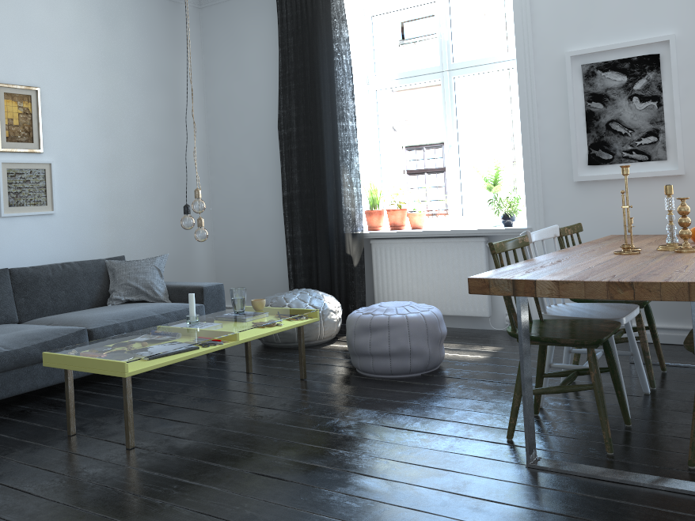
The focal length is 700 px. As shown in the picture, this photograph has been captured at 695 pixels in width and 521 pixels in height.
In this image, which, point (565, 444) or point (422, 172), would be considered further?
point (422, 172)

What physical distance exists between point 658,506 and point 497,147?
11.9 feet

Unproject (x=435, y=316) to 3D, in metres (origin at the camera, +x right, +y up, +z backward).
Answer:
(0.52, -0.33, -4.18)

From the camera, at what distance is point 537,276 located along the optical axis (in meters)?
2.58

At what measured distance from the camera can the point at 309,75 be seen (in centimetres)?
571

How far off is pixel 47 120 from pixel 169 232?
148 cm

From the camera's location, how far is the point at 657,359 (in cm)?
416

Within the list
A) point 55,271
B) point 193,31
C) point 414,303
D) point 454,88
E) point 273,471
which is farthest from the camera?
point 193,31

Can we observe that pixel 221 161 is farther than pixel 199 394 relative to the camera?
Yes

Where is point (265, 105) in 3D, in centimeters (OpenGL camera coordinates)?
(-74, 140, -619)

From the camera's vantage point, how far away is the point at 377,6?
5.98 meters

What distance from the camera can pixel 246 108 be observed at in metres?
6.32

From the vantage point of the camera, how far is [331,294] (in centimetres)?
585

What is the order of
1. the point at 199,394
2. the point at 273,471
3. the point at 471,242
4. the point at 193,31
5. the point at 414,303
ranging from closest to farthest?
the point at 273,471 < the point at 199,394 < the point at 414,303 < the point at 471,242 < the point at 193,31

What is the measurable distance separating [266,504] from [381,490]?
407 millimetres

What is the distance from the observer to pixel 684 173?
4.33 meters

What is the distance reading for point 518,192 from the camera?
18.0 feet

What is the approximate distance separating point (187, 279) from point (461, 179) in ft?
8.73

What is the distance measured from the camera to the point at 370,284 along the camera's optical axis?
5896 millimetres

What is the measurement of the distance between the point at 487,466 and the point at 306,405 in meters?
1.19

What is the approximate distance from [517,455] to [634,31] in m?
3.01

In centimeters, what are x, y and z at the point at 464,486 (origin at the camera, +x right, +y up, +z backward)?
(41, -79, -256)

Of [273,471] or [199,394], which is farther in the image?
[199,394]
